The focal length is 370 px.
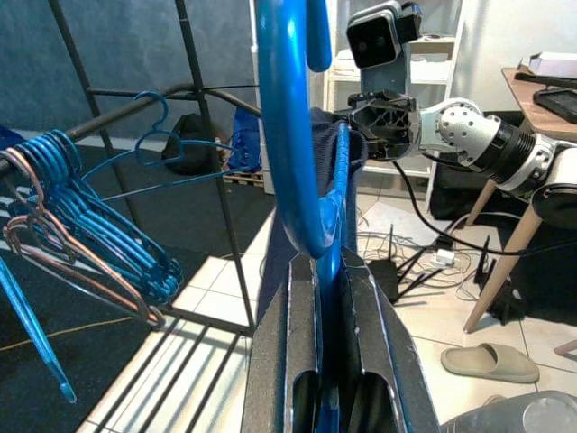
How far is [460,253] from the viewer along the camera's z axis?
4.789 feet

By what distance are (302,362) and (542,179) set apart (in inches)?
15.55

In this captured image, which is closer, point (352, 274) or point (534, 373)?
point (352, 274)

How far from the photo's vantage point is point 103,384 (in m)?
1.055

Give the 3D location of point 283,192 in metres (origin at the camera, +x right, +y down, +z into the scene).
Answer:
(-0.002, -0.004, 0.062)

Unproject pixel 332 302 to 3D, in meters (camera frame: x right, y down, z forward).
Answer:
(0.009, 0.020, 0.084)

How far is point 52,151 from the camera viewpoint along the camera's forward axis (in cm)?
41.7

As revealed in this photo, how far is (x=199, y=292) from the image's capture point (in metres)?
1.349

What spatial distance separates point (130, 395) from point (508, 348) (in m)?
1.110

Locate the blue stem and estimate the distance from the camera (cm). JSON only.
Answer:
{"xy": [288, 134], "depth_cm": 5.9}

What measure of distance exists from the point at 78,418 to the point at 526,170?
119.6 cm

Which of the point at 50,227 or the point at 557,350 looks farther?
the point at 557,350

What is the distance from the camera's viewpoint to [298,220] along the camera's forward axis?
0.063 meters

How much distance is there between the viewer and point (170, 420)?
3.186 feet

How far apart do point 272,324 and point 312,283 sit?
1.3 cm

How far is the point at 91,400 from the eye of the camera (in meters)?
1.019

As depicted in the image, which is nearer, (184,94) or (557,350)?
(184,94)

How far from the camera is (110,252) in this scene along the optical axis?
41.6cm
